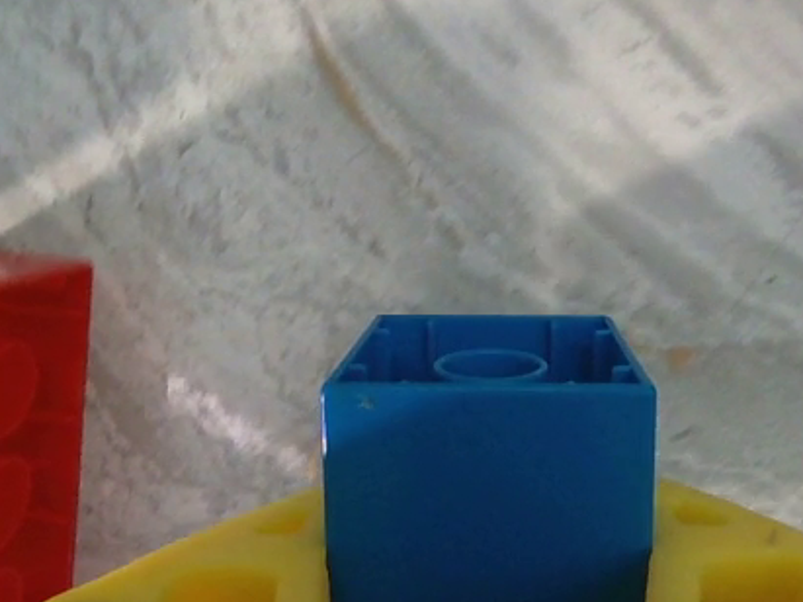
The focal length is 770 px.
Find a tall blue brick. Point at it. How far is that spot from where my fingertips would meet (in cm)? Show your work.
Where the fingertips would meet: at (484, 526), depth ≈ 9.3 cm
Tall blue brick: at (493, 440), depth ≈ 7.4 cm
Ahead = object depth − fingertip depth = 7.4 − 9.3 = -1.9 cm
Right of the fingertips ≈ 0.1 cm
Down from the fingertips ≈ -1.6 cm
Distance = √(ahead² + right² + down²) = √((-1.9)² + 0.1² + (-1.6)²) = 2.5 cm
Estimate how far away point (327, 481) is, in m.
0.075
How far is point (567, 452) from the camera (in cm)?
7.5
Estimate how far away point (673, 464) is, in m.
0.115
